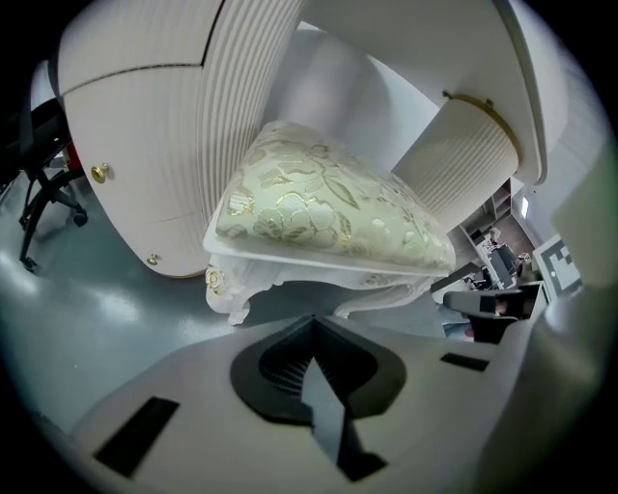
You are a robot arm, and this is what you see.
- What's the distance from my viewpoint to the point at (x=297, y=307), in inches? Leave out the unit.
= 16.6
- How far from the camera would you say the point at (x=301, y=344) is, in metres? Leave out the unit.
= 0.091
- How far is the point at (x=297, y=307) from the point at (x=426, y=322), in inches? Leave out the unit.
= 31.7
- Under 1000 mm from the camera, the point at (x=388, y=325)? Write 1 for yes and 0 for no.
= 1
